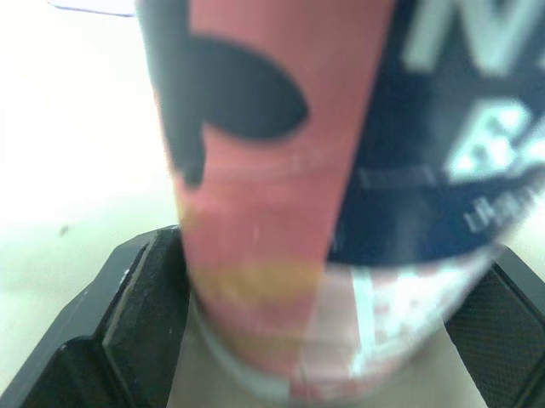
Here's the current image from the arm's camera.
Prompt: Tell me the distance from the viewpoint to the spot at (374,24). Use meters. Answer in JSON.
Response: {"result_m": 0.050}

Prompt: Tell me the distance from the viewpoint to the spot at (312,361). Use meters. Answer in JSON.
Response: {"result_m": 0.065}

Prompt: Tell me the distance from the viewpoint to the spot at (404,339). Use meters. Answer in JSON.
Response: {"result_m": 0.067}

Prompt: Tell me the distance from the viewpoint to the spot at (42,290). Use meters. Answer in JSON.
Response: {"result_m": 0.098}

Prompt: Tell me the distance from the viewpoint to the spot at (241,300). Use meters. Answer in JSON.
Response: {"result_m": 0.063}

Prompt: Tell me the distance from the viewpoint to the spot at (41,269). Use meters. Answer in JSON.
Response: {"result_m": 0.102}

